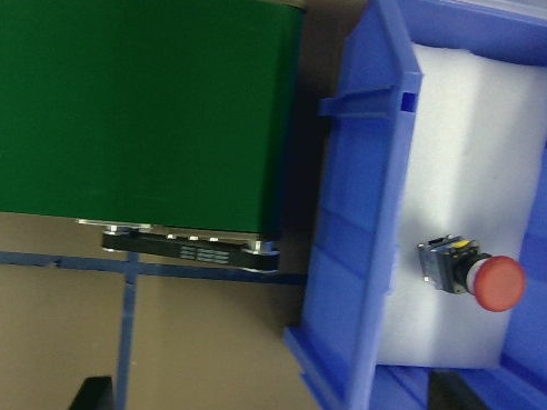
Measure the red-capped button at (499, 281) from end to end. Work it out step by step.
Actual size: about 3.7 cm
Edge pixels: (499, 257), (499, 311)
Size in pixels = 311 - 257 = 54 px
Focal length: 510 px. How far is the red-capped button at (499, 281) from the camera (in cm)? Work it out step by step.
Depth = focal length * actual size / size in pixels = 510 * 3.7 / 54 = 34.9 cm
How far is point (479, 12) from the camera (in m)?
0.356
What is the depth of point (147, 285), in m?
0.412
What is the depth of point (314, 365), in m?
0.361
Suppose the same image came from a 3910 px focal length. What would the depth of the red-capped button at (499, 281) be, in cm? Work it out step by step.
Depth = focal length * actual size / size in pixels = 3910 * 3.7 / 54 = 267.9 cm
